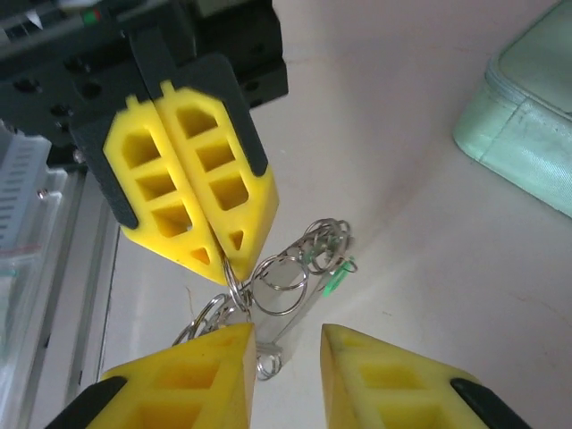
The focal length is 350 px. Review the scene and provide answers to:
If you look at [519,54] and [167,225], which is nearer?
[167,225]

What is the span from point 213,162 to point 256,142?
1.6 cm

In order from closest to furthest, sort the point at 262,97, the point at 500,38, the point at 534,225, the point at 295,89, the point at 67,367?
the point at 262,97 < the point at 67,367 < the point at 534,225 < the point at 295,89 < the point at 500,38

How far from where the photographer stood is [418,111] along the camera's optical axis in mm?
424

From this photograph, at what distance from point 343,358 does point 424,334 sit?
0.24m

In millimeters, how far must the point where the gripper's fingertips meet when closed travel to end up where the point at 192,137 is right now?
68

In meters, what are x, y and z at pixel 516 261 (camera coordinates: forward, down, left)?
(0.317, 0.043, -0.211)

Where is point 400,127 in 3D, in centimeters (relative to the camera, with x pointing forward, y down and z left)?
(40.8, -10.2, -13.6)

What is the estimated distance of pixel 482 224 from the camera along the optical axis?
0.34 metres

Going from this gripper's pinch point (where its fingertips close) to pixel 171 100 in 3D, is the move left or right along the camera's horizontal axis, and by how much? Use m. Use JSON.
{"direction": "left", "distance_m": 0.036}

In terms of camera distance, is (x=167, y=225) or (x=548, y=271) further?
(x=548, y=271)

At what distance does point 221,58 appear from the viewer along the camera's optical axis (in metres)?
0.10

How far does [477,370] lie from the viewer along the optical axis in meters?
0.27

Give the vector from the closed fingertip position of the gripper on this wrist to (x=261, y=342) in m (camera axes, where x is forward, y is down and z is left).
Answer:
(0.181, 0.067, 0.019)

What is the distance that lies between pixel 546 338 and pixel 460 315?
68 millimetres

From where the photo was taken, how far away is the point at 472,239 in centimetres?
32.8

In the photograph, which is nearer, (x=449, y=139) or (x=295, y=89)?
(x=449, y=139)

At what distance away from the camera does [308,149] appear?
386 mm

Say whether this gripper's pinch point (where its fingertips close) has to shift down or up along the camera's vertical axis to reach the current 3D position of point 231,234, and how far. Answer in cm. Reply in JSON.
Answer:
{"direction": "up", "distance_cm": 2.7}

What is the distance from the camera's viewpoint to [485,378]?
26.3cm

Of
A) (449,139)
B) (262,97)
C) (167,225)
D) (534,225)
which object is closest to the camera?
(167,225)

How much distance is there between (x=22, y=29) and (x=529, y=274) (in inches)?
14.89

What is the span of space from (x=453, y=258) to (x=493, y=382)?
0.10m

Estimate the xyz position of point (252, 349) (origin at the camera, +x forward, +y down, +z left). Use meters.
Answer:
(0.086, 0.033, 0.008)

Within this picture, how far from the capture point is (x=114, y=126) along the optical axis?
0.10 meters

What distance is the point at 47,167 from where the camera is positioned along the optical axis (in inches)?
14.28

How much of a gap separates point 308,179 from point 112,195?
10.59 inches
